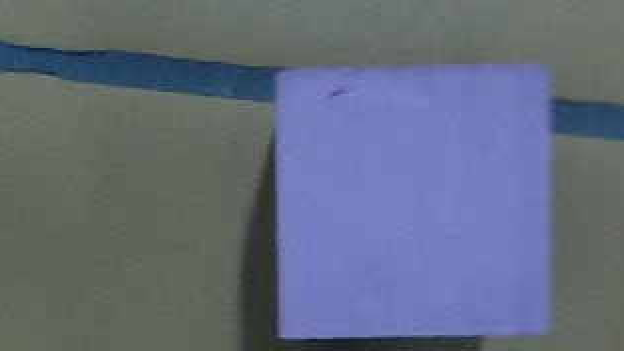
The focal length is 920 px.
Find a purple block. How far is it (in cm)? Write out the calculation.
Position in the image: (409, 168)
Edges: (278, 203), (549, 199)
Apparent span = sqrt((549 - 278)^2 + (203 - 199)^2) = 271 px
Actual span: about 6.0 cm
Depth = focal length * actual span / apparent span = 920 * 6.0 / 271 = 20.4 cm
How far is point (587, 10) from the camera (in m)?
0.262
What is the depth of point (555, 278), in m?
0.262
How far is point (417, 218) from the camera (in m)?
0.203
